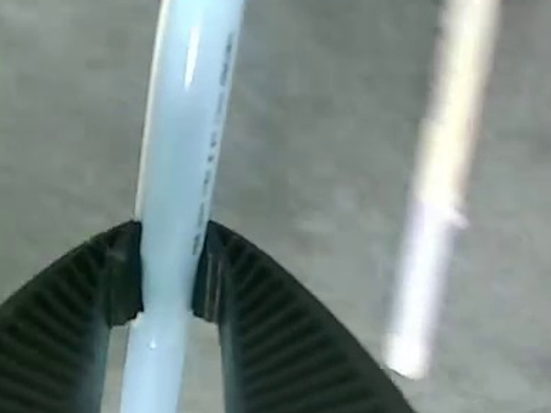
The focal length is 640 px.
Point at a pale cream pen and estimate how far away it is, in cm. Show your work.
Position in the image: (440, 170)
Edge pixels: (414, 160), (469, 169)
Size in the image = √((469 - 414)² + (169 - 160)²) = 56 px
Physical size ≈ 1.8 cm
Distance = focal length · physical size / size in the image = 640 · 1.8 / 56 = 20.6 cm
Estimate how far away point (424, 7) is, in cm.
19.0
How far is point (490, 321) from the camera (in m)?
0.230
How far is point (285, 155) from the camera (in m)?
0.205
